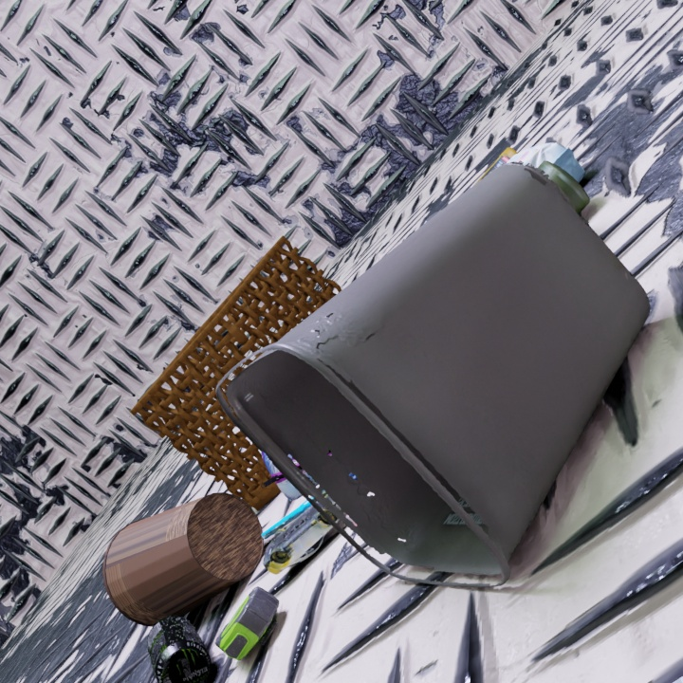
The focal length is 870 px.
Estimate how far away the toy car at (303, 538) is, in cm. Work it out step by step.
Opposite edges: (264, 568), (321, 515)
Actual size parallel to the image plane ≈ 7.5 cm
Size in the image = sqrt((321 - 264)^2 + (568 - 515)^2) = 78 px
Distance from the camera = focal length * actual size / size in the image = 870 * 7.5 / 78 = 83.7 cm
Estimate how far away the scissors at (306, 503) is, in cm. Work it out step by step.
Opposite edges: (268, 470), (334, 521)
Actual size parallel to the image plane ≈ 8.5 cm
Size in the image = sqrt((334 - 268)^2 + (521 - 470)^2) = 83 px
Distance from the camera = focal length * actual size / size in the image = 870 * 8.5 / 83 = 89.1 cm
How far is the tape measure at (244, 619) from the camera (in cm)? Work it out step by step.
Opposite edges: (270, 592), (227, 655)
Actual size parallel to the image plane ≈ 6.9 cm
Size in the image = sqrt((270 - 227)^2 + (655 - 592)^2) = 76 px
Distance from the camera = focal length * actual size / size in the image = 870 * 6.9 / 76 = 79.0 cm
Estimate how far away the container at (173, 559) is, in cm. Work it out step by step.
Opposite edges: (105, 588), (262, 529)
Actual size parallel to the image plane ≈ 19.6 cm
Size in the image = sqrt((262 - 105)^2 + (588 - 529)^2) = 168 px
Distance from the camera = focal length * actual size / size in the image = 870 * 19.6 / 168 = 101.5 cm
